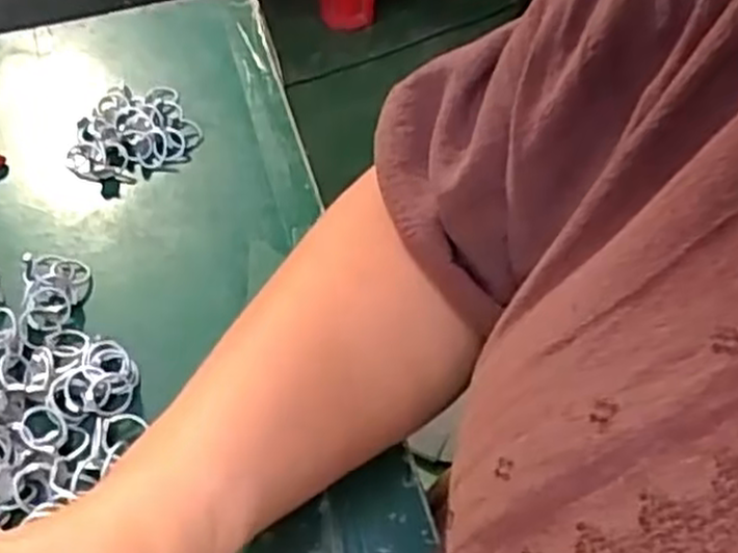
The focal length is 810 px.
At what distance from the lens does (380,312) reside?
301mm

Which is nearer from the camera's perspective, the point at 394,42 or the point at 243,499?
the point at 243,499

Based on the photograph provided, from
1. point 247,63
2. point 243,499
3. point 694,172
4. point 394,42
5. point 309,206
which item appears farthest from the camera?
point 394,42

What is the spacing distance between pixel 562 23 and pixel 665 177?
0.219ft

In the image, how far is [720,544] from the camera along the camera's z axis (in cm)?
19.1

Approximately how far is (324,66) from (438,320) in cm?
148.3

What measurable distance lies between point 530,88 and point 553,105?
0.042 ft

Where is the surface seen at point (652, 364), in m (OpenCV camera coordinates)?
(0.068, 0.021, 0.211)

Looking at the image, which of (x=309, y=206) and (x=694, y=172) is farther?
(x=309, y=206)

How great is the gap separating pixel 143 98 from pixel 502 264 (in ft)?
0.876

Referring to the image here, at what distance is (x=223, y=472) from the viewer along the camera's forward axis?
24.5 centimetres

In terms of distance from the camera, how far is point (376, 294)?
0.305m

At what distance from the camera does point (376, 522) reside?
320 mm

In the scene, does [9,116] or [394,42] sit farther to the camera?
[394,42]

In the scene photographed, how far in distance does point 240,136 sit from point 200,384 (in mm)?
221

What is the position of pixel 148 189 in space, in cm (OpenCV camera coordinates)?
(-12.3, -4.8, 43.7)

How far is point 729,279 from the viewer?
202 mm

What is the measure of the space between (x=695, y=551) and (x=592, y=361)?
0.051 metres

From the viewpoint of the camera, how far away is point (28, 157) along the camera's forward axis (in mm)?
451

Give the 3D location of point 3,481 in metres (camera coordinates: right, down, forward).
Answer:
(-0.147, 0.083, 0.308)

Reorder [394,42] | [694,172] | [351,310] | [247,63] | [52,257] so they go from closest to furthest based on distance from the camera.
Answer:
[694,172] < [351,310] < [52,257] < [247,63] < [394,42]

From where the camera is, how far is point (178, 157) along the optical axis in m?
0.451

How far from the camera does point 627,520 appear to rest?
20.7cm
